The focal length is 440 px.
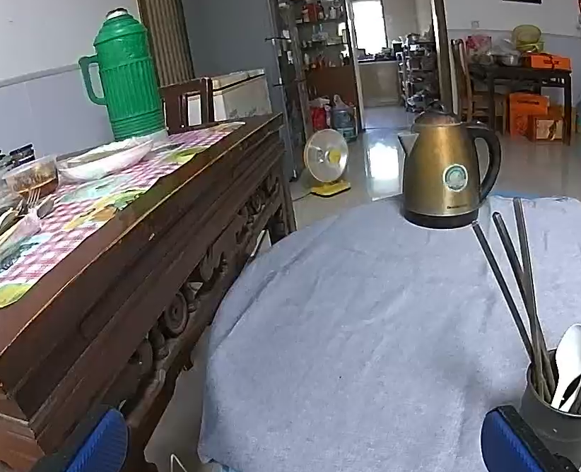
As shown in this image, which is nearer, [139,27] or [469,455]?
[469,455]

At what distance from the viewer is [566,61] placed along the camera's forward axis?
10.709 ft

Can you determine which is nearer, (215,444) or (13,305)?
(13,305)

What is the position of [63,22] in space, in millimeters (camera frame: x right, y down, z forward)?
(-1037, -1016, 1633)

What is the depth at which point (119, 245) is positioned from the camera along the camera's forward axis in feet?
1.36

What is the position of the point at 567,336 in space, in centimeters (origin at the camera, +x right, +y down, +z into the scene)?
(23.0, 7.7, 30.1)

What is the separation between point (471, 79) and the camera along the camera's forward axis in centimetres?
402.9

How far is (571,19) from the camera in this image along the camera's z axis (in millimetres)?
3641

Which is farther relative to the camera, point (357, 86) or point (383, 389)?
point (357, 86)

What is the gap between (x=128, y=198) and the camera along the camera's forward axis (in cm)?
54.2

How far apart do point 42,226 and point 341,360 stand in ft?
1.40

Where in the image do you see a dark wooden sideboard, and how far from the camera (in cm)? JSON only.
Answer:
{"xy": [75, 297], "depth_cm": 34.4}

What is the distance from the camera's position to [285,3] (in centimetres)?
381.5

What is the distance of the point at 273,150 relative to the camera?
103.5 cm

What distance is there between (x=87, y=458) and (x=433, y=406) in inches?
15.70

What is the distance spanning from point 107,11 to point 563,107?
3.99 meters

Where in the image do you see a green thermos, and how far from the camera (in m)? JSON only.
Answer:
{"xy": [125, 78], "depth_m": 0.858}

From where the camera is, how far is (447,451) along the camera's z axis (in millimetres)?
349

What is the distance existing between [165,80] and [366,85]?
2992 mm
